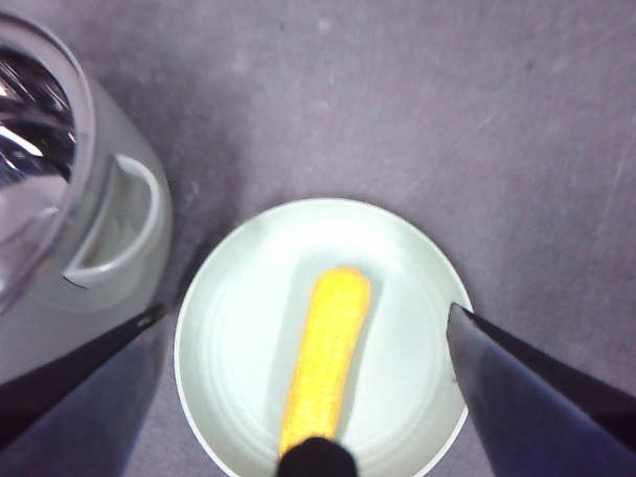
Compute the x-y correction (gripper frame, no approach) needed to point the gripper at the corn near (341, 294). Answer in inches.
Move the gripper 0.8 inches right and 3.2 inches down.
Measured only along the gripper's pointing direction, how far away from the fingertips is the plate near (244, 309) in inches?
7.2 inches along the approach axis.
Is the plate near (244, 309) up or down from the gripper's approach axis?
It's down.
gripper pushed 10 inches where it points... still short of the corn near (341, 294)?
No.
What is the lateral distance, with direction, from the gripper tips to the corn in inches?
0.8 inches right or so.
